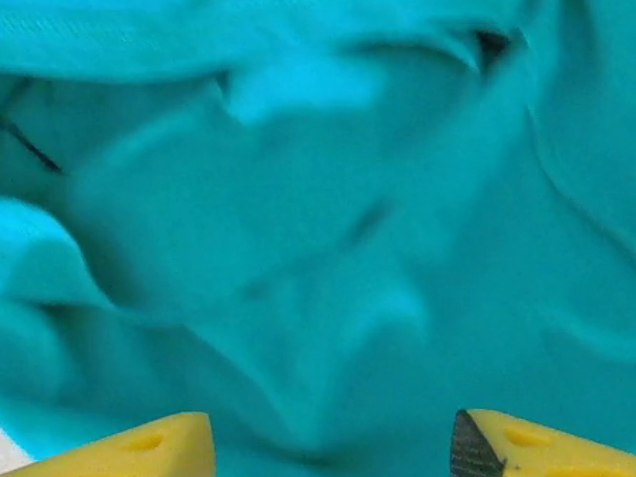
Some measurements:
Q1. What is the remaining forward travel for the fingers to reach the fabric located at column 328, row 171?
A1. I'd say 11 centimetres.

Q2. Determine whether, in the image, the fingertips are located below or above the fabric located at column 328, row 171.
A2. In the image, the fingertips are below the fabric located at column 328, row 171.

